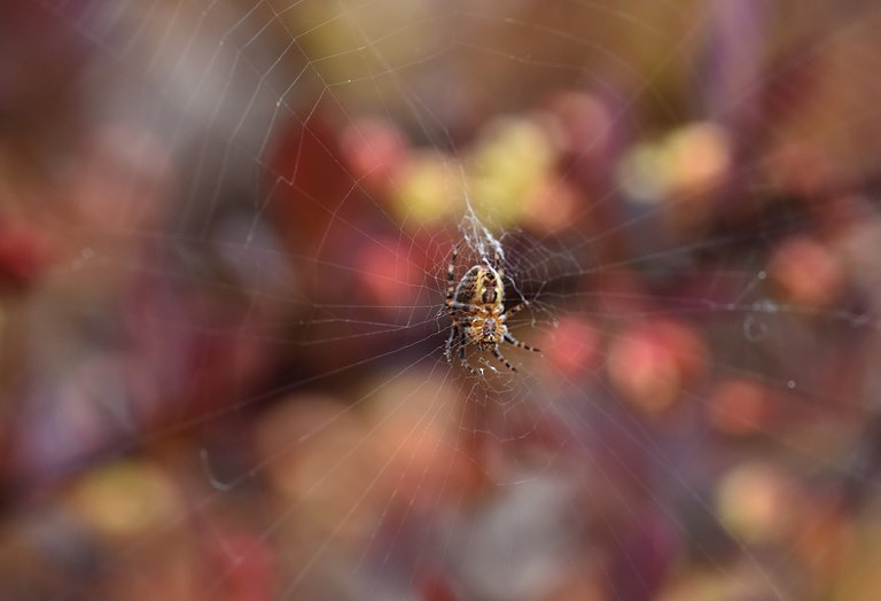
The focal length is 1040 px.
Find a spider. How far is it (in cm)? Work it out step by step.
Pixel: (480, 312)
Edge pixels: (458, 244), (482, 374)
Span in the image = √((482 − 458)² + (374 − 244)²) = 132 px
Actual span ≈ 2.1 cm
Depth = focal length × actual span ÷ span in the image = 1040 × 2.1 ÷ 132 = 16.5 cm
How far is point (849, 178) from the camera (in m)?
0.159
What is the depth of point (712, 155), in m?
0.150
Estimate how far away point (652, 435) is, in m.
0.153
